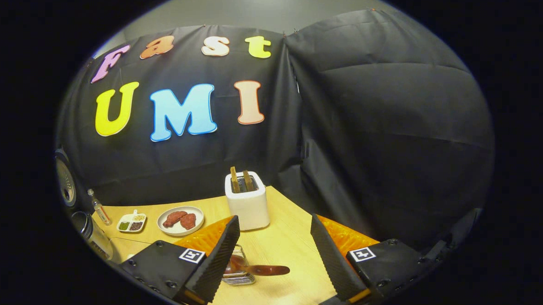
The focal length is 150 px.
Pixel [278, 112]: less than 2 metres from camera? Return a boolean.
true
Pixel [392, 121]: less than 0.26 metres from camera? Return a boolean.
false
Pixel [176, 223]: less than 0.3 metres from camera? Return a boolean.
false
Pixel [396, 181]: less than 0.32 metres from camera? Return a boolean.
false
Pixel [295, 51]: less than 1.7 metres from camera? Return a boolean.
true
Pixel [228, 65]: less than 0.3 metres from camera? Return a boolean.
false
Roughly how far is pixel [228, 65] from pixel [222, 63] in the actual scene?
Just about 0.041 metres.
